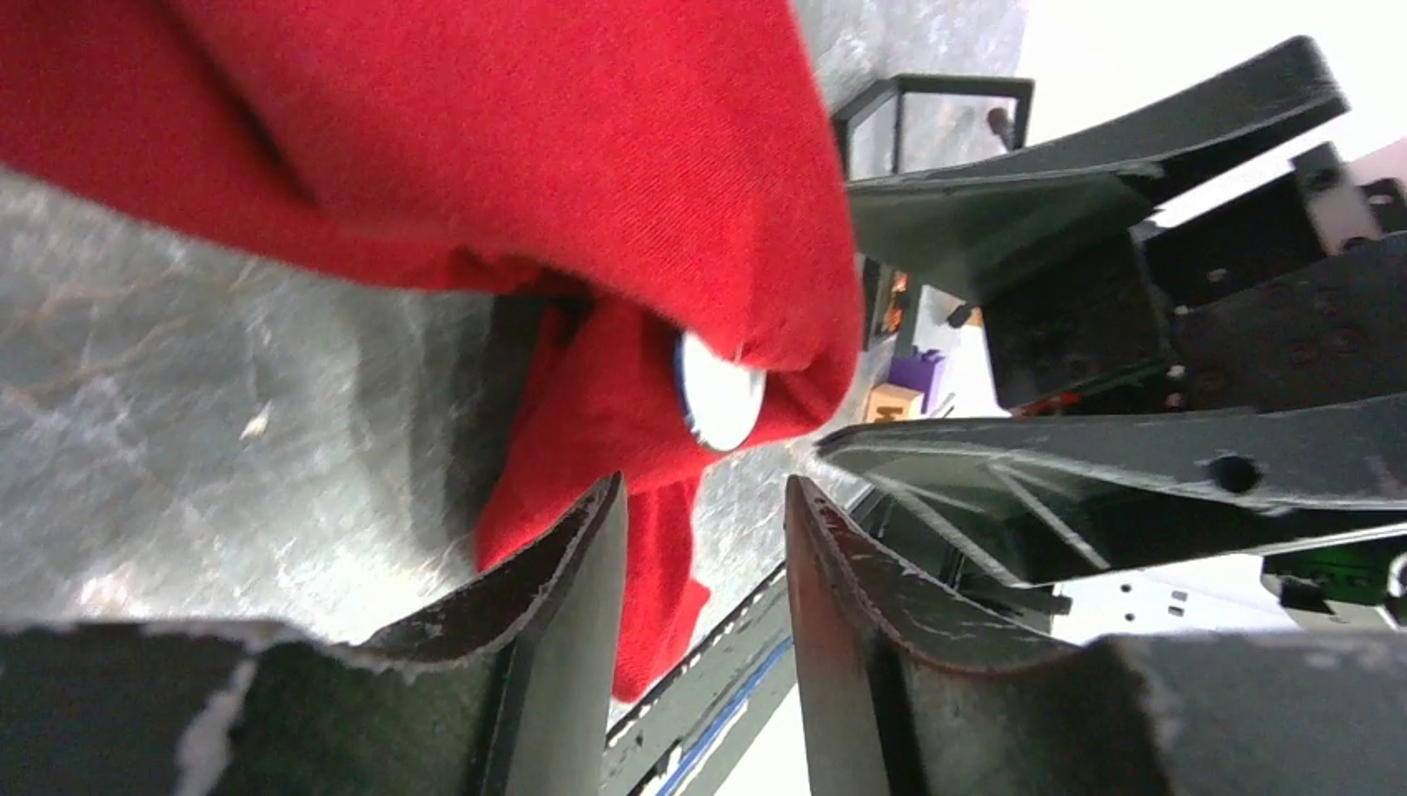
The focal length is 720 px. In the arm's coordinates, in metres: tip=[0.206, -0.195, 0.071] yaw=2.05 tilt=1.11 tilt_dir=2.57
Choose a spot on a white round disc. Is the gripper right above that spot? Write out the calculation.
White round disc: at (720, 385)
Spot straight below the gripper: (581, 452)
Offset right in the picture ≈ 0.019 m
Offset up in the picture ≈ 0.015 m
Picture right, in the arm's axes = (cos(yaw), sin(yaw)) = (cos(2.05), sin(2.05)) = (-0.461, 0.887)
Picture up, in the arm's axes = (-sin(yaw), cos(yaw)) = (-0.887, -0.461)
Move = offset right × picture right + offset up × picture up = 0.019 × (-0.461, 0.887) + 0.015 × (-0.887, -0.461) = (-0.022, 0.010) m
Goal = tip + move = (0.206, -0.195) + (-0.022, 0.010) = (0.184, -0.185) m
Distance to move = √((-0.022)² + 0.010²) = 0.024 m
Lined up (within 0.02 m)? 0.024 ≥ 0.02, so no
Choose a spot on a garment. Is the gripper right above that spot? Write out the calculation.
Garment: at (437, 145)
Spot straight below the gripper: (581, 452)
Offset right in the picture ≈ -0.043 m
Offset up in the picture ≈ 0.071 m
Picture right, in the arm's axes = (cos(yaw), sin(yaw)) = (cos(2.05), sin(2.05)) = (-0.461, 0.887)
Picture up, in the arm's axes = (-sin(yaw), cos(yaw)) = (-0.887, -0.461)
Move = offset right × picture right + offset up × picture up = -0.043 × (-0.461, 0.887) + 0.071 × (-0.887, -0.461) = (-0.043, -0.071) m
Goal = tip + move = (0.206, -0.195) + (-0.043, -0.071) = (0.163, -0.266) m
Distance to move = √((-0.043)² + (-0.071)²) = 0.083 m
Lined up (within 0.02 m)? 0.083 ≥ 0.02, so no
